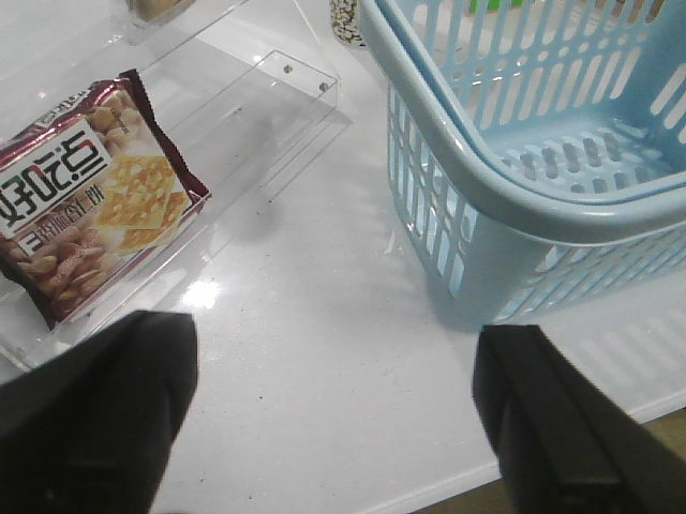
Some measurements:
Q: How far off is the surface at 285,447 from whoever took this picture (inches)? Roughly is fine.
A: About 13 in
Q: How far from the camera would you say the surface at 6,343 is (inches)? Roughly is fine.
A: About 14 in
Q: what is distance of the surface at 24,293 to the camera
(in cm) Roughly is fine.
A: About 39 cm
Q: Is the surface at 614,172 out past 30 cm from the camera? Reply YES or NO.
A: YES
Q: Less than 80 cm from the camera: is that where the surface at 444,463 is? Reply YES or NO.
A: YES
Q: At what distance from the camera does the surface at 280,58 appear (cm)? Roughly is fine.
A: About 56 cm
